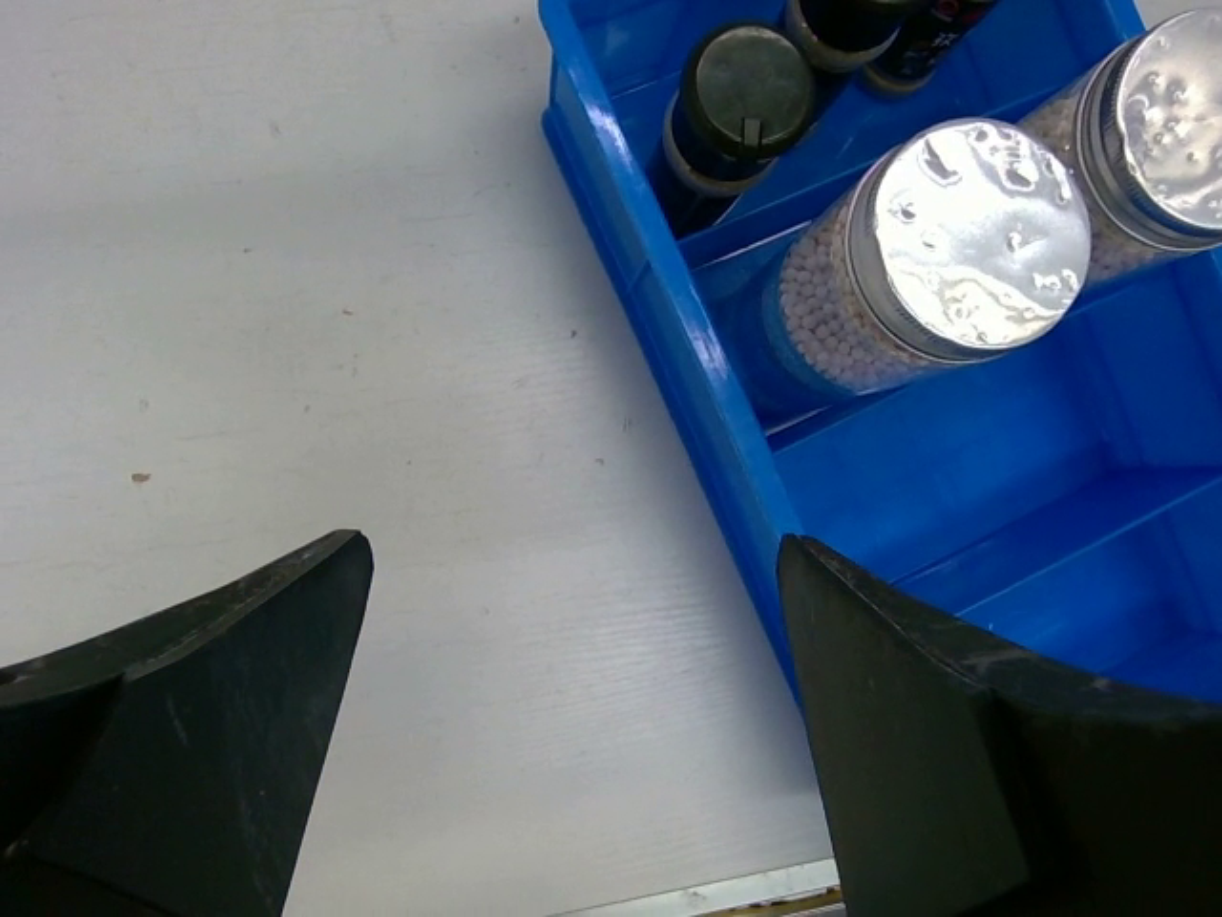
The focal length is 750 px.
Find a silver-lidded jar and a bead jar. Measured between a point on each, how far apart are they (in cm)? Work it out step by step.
Silver-lidded jar: pixel (1135, 125), depth ≈ 18.3 cm
Bead jar: pixel (951, 256), depth ≈ 17.6 cm
Gap across the image ≈ 6.0 cm
Depth gap = 18.3 - 17.6 = 0.7 cm
Total distance = √(gap across the image² + depth gap²) = √(6.0² + 0.7²) = 6.0 cm
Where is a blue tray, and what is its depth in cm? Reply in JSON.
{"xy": [1033, 491], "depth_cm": 33.8}
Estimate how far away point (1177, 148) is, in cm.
18.3
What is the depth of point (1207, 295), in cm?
26.9
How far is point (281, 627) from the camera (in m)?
0.11
